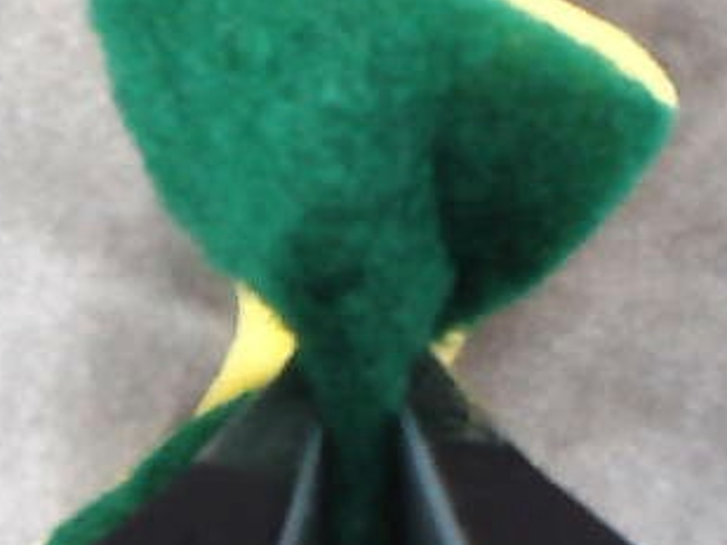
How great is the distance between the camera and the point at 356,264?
11.6cm

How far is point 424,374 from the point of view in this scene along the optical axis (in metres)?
0.121

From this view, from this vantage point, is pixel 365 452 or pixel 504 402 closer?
pixel 365 452

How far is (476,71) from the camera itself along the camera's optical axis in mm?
124

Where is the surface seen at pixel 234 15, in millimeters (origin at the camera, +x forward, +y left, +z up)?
(124, 15, 31)

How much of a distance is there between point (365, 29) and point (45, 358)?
67mm

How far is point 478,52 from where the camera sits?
124 mm

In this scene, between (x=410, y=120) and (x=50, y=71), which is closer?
(x=410, y=120)

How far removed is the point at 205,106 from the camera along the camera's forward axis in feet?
0.415

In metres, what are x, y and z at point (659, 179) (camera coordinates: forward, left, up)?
(0.138, -0.039, 0.012)

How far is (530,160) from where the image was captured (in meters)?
0.129

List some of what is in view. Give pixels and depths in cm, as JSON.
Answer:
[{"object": "cloth", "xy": [365, 120], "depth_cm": 11.8}]

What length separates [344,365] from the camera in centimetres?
11.5

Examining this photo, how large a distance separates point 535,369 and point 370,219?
0.040 meters

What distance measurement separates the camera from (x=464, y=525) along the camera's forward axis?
0.291 feet

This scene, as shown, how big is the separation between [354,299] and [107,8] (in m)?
0.051

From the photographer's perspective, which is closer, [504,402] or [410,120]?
[410,120]
